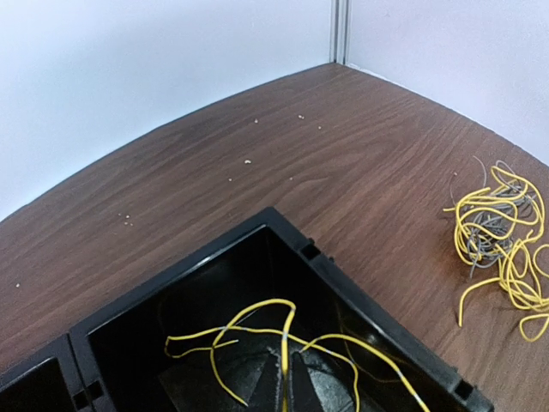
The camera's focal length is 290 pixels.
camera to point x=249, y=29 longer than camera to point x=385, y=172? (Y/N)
Y.
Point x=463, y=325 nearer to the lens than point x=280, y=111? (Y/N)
Y.
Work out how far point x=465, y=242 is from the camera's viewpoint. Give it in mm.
Approximately 203 mm.
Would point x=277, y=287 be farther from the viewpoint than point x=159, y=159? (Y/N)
N.
